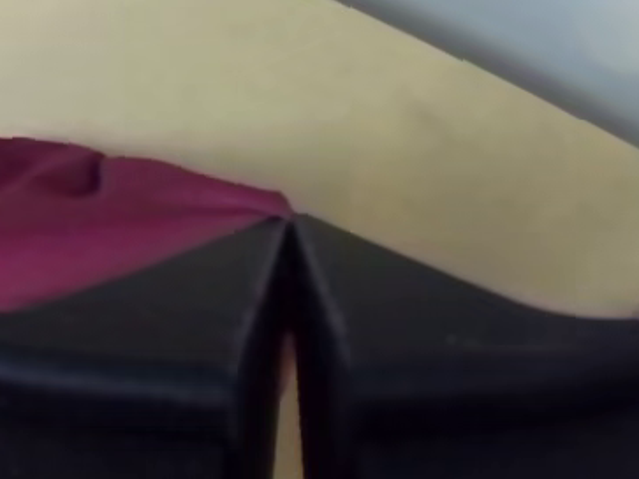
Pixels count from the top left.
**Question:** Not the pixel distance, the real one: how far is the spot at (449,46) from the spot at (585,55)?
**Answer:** 3.8 inches

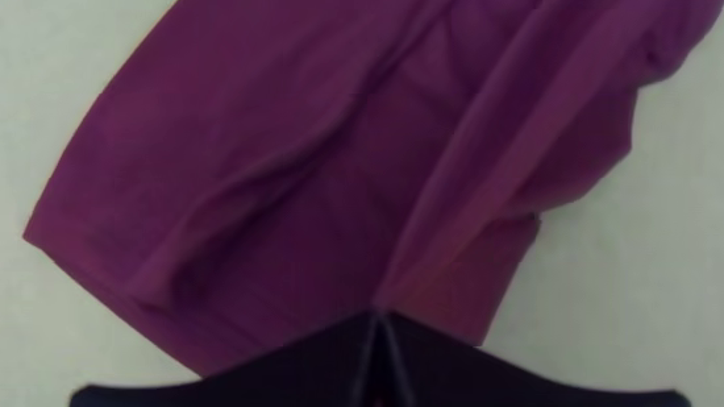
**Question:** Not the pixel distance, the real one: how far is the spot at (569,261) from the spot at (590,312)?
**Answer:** 1.2 inches

